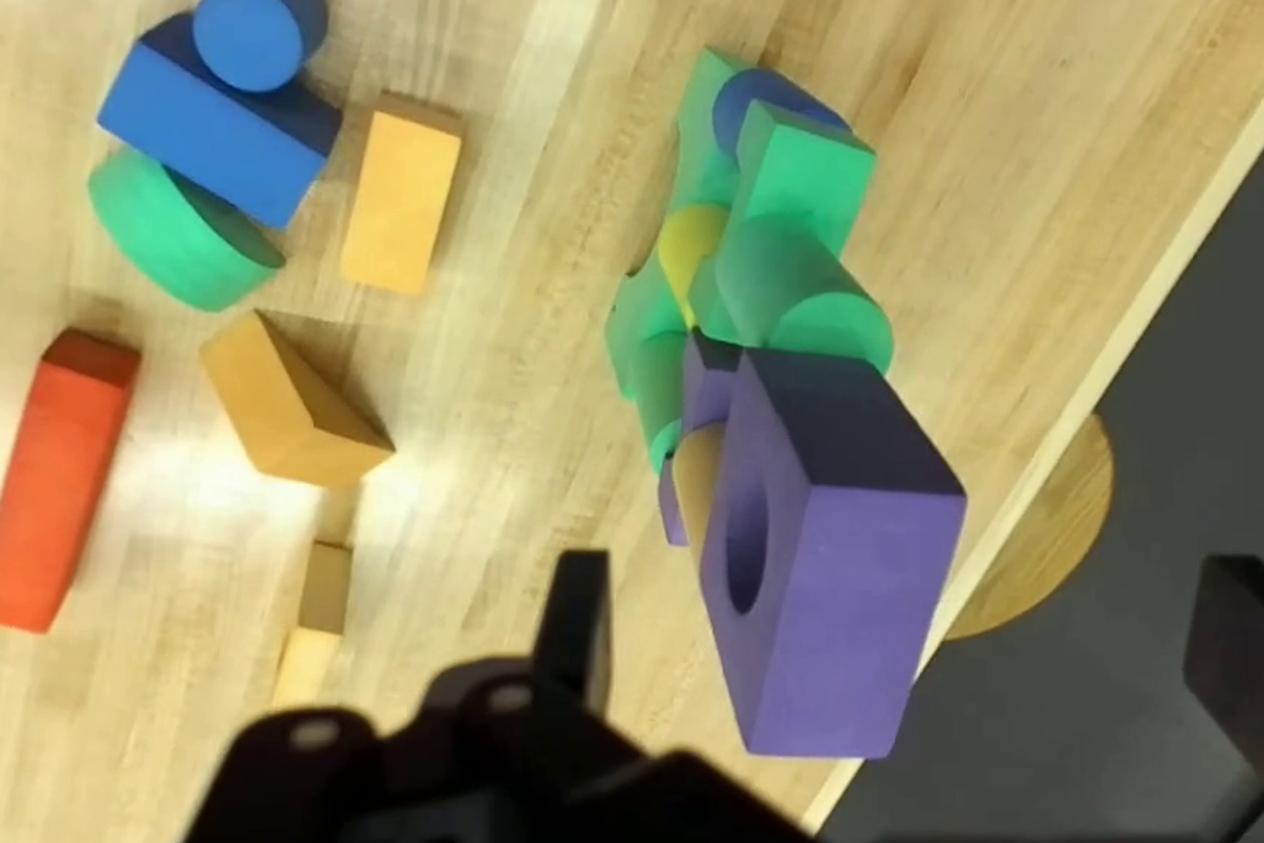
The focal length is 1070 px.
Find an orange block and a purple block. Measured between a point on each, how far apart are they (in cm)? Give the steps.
Orange block: pixel (73, 404), depth ≈ 48.7 cm
Purple block: pixel (841, 499), depth ≈ 22.3 cm
Gap in the image plane ≈ 32.0 cm
Depth gap = 48.7 − 22.3 = 26.4 cm
Straight-line distance = √(gap in the image plane² + depth gap²) = √(32.0² + 26.4²) = 41.5 cm
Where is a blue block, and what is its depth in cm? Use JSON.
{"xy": [247, 143], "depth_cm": 41.2}
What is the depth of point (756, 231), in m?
0.338
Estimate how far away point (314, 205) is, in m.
0.502
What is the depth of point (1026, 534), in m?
1.248
